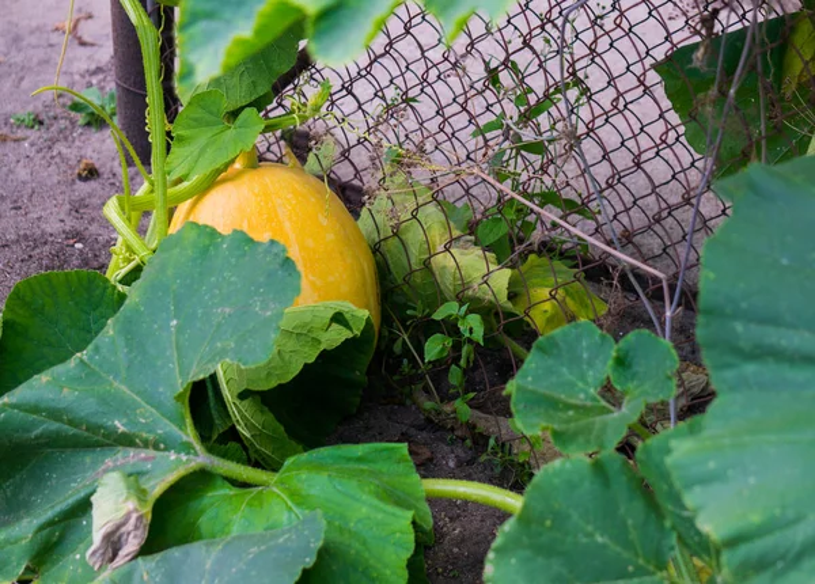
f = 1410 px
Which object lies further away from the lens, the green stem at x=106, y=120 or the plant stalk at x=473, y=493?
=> The green stem.
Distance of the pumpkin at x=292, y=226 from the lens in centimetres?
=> 174 centimeters.
